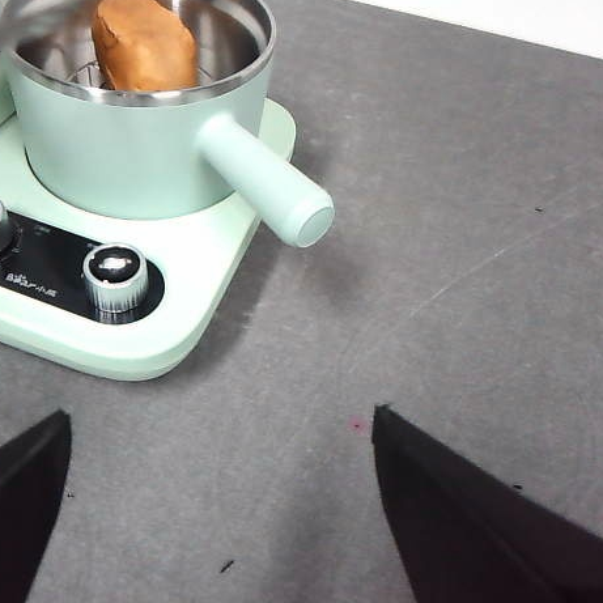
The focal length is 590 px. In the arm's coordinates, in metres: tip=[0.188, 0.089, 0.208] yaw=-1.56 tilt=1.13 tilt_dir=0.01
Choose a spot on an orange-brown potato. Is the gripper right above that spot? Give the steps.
Orange-brown potato: at (141, 45)
Going straight down, the gripper lands: below the picture
Offset right in the picture ≈ -0.047 m
Offset up in the picture ≈ 0.269 m
Picture right, in the arm's axes = (cos(yaw), sin(yaw)) = (cos(-1.56), sin(-1.56)) = (0.011, -1.000)
Picture up, in the arm's axes = (-sin(yaw), cos(yaw)) = (1.000, 0.011)
Move = offset right × picture right + offset up × picture up = -0.047 × (0.011, -1.000) + 0.269 × (1.000, 0.011) = (0.268, 0.050) m
Target = tip + move = (0.188, 0.089) + (0.268, 0.050) = (0.456, 0.139) m
Distance to move = √(0.268² + 0.050²) = 0.273 m
Lined up (within 0.02 m)? 0.273 ≥ 0.02, so no
